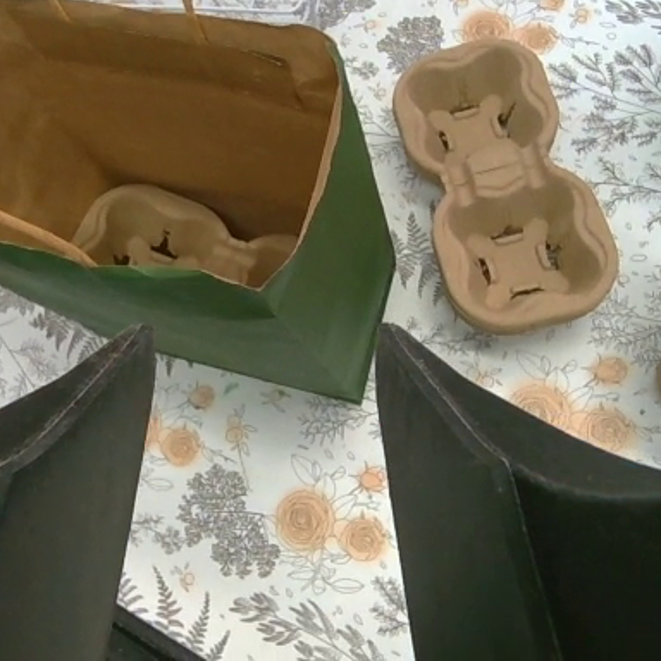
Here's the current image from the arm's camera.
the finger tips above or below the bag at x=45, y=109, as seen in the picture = below
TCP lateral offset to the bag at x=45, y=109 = left 13.7cm
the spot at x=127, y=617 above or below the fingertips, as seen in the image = below
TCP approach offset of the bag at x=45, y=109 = 25.3cm
